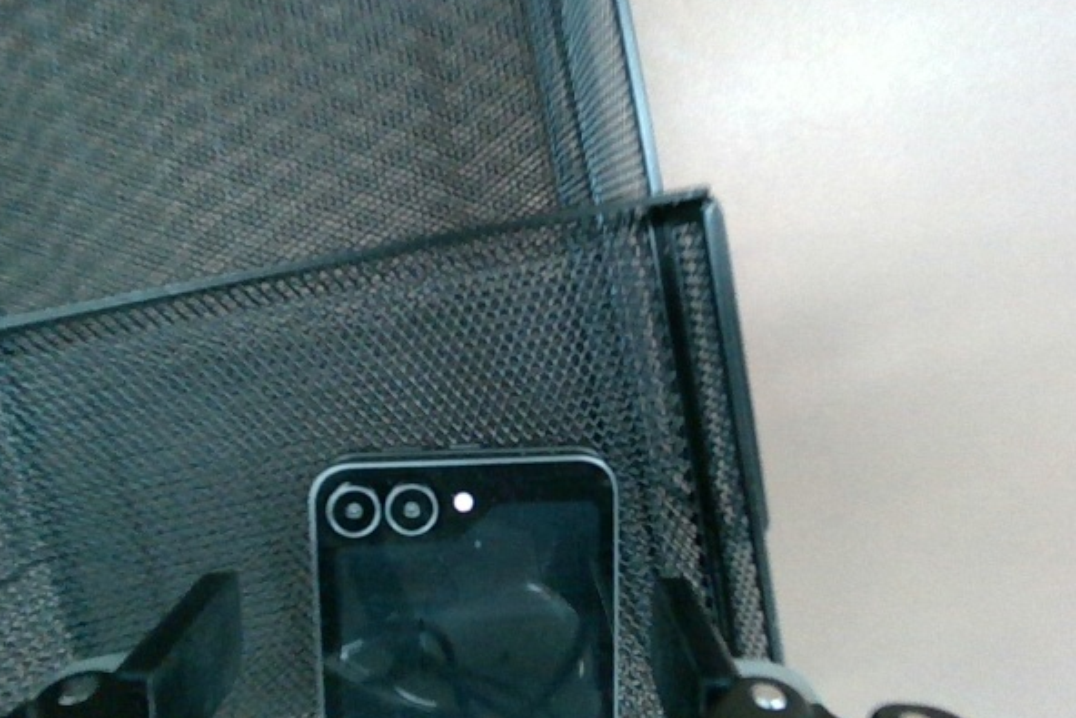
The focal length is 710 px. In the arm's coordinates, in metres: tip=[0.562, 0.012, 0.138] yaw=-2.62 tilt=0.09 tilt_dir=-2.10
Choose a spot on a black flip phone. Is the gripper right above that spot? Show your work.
Black flip phone: pixel (464, 618)
Going straight down, the gripper lands at: (452, 589)
Error right in the picture ≈ 0.003 m
Error up in the picture ≈ -0.007 m
Picture right, in the arm's axes = (cos(yaw), sin(yaw)) = (cos(-2.62), sin(-2.62)) = (-0.867, -0.498)
Picture up, in the arm's axes = (-sin(yaw), cos(yaw)) = (0.498, -0.867)
Move = error right × picture right + error up × picture up = 0.003 × (-0.867, -0.498) + (-0.007) × (0.498, -0.867) = (-0.006, 0.005) m
Target = tip + move = (0.562, 0.012) + (-0.006, 0.005) = (0.556, 0.017) m
Distance to move = √((-0.006)² + 0.005²) = 0.008 m
Lined up (within 0.02 m)? 0.008 < 0.02, so yes
